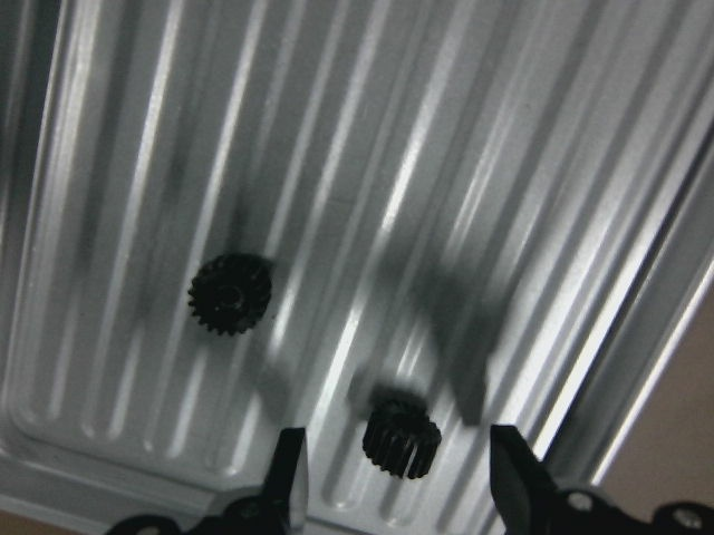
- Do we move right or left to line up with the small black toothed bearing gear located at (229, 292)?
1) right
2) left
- 2
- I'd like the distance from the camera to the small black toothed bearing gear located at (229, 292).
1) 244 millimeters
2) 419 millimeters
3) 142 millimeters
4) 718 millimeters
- 3
